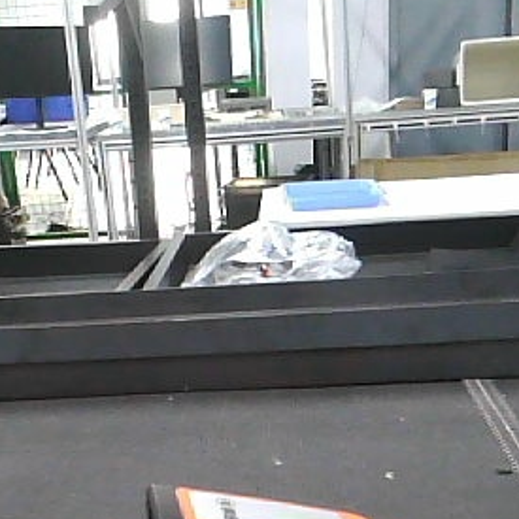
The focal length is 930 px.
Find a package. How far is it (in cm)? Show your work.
Position in the image: (261, 251)
Endpoints: (204, 256), (351, 247)
Size in the image = sqrt((351 - 204)^2 + (256 - 247)^2) = 147 px
True size: about 26.0 cm
Depth = focal length * true size / size in the image = 930 * 26.0 / 147 = 164.5 cm
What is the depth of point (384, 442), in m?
0.79
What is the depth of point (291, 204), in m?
2.08
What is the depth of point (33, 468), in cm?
79.4
